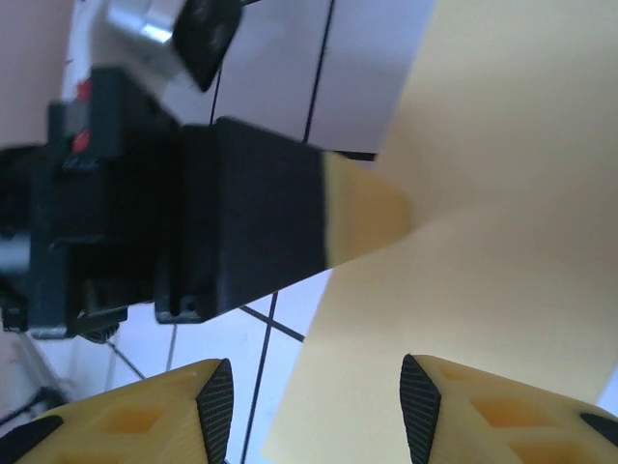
<question>L/R offset to the paper near (492, 271) from the tips (centimetres)? No need to be exact. Tell me briefly.</question>
<answer>Should be 7 cm to the right.</answer>
<question>In the approach direction, what's the distance between the fingertips and the paper near (492, 271) (centimetres)? No need to be exact. Tell me briefly.</question>
<answer>6 cm.</answer>
